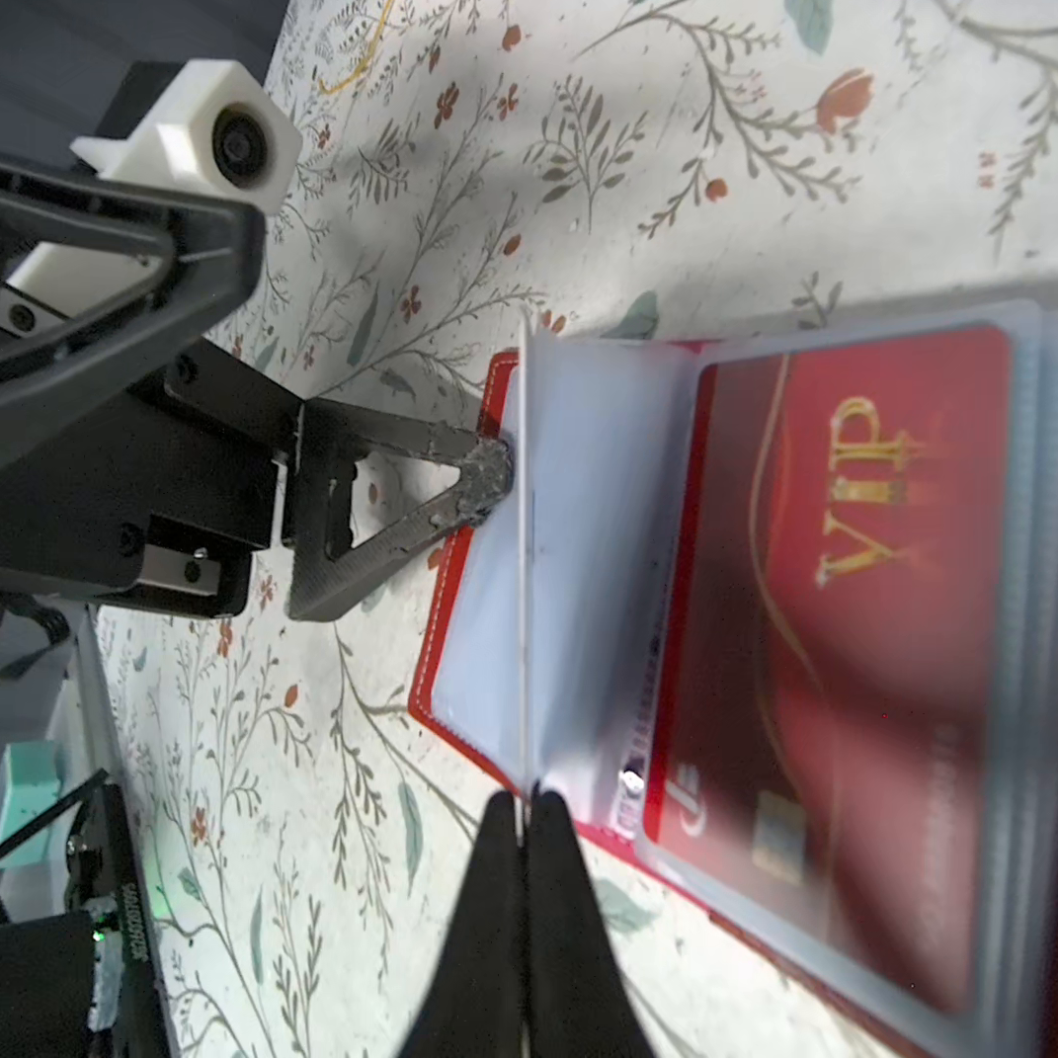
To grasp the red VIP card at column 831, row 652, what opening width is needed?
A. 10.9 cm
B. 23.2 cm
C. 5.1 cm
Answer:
C. 5.1 cm
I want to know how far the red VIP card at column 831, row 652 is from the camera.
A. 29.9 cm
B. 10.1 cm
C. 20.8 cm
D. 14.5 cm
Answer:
B. 10.1 cm
